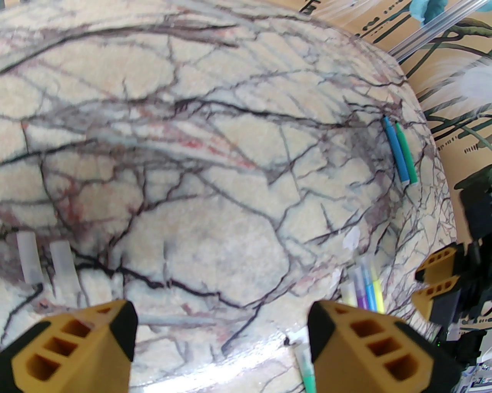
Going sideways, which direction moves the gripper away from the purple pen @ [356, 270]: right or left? left
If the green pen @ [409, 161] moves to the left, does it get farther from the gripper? no
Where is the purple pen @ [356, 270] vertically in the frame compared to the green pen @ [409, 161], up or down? down
